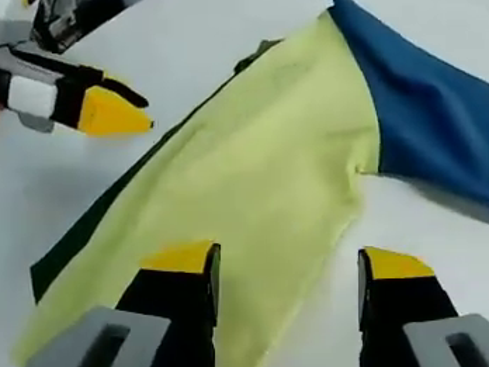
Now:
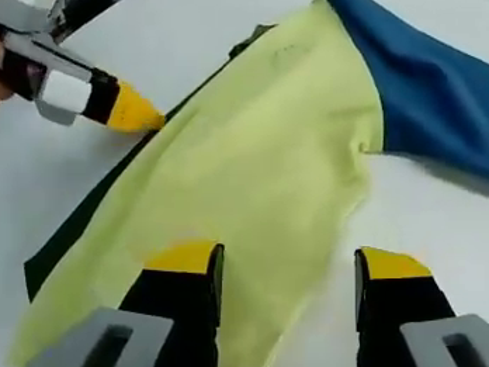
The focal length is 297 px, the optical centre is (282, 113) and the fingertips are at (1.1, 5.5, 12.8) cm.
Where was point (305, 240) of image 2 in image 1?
[299, 254]
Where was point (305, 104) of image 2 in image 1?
[305, 123]
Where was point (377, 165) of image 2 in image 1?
[371, 186]
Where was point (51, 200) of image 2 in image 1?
[55, 207]
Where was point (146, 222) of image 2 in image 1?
[149, 231]
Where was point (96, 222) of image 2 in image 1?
[102, 230]
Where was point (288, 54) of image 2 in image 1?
[290, 71]
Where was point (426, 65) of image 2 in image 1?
[424, 85]
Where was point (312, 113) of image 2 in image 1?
[310, 132]
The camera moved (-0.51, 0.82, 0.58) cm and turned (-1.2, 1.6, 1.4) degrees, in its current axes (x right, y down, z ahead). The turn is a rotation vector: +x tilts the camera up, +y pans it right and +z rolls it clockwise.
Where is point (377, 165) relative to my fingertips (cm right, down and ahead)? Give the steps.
In image 1: (371, 186)
Lens distortion: too large to triangulate
Estimated depth ~ 16.0 cm
Right of the camera ~ 5.4 cm
Down from the camera ~ 2.9 cm
From the fingertips = (right, down, depth) - fingertips = (5.4, 2.9, 16.0) - (1.1, 5.5, 12.8) = (4.3, -2.6, 3.2) cm
Between the fingers? no
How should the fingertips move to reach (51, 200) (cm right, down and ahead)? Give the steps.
In image 1: (55, 207)
Lens distortion: too large to triangulate
Estimated depth ~ 17.3 cm
Right of the camera ~ -18.1 cm
Down from the camera ~ 6.8 cm
From the fingertips = (right, down, depth) - fingertips = (-18.1, 6.8, 17.3) - (1.1, 5.5, 12.8) = (-19.2, 1.3, 4.5) cm
Between the fingers? no
